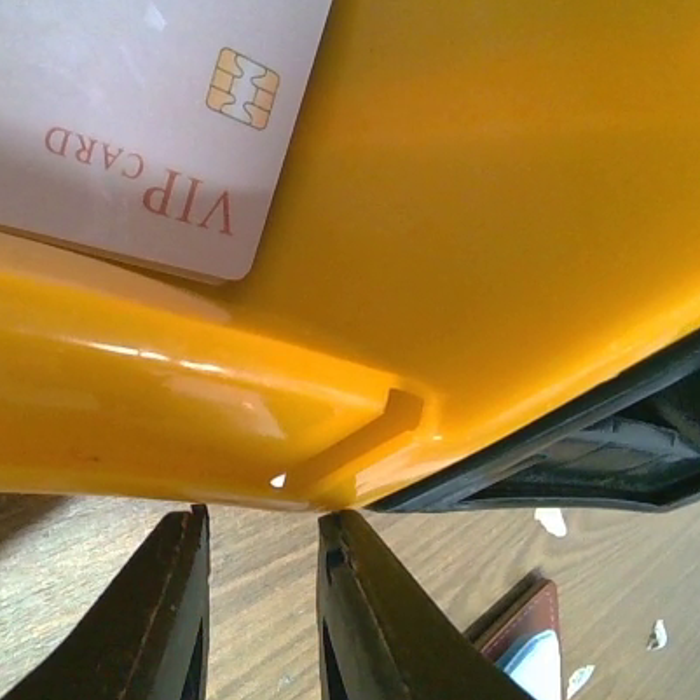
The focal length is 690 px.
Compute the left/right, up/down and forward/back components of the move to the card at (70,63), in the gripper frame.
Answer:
It's 23 mm left, 63 mm up and 17 mm forward in the gripper's frame.
